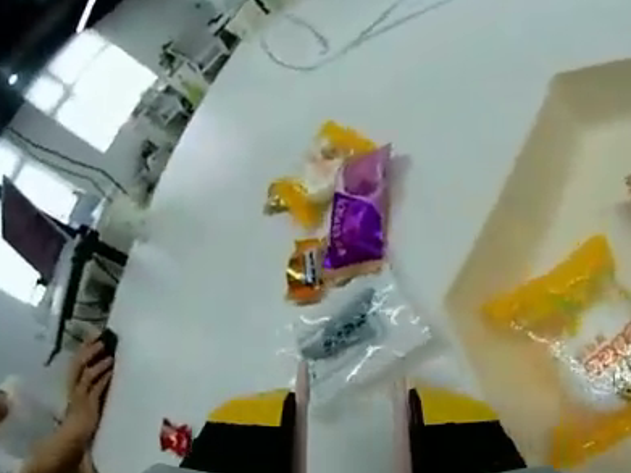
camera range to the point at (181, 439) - 9 in
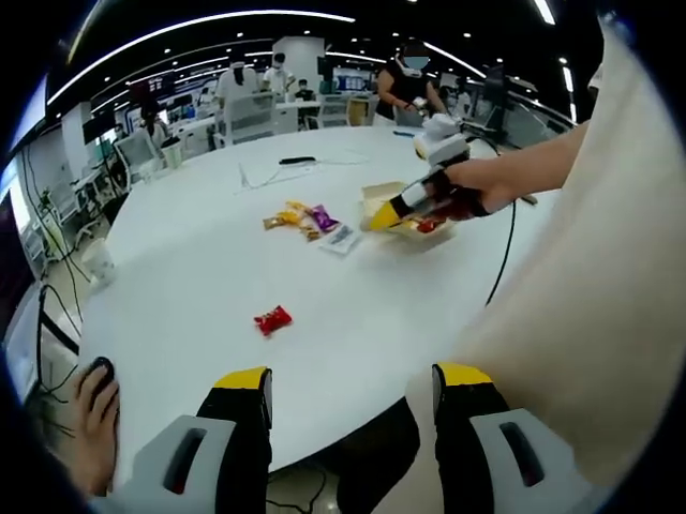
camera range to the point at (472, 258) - 16 in
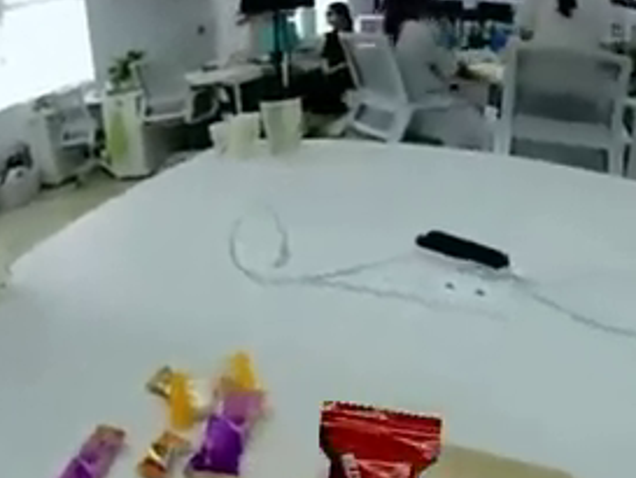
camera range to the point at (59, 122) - 163 in
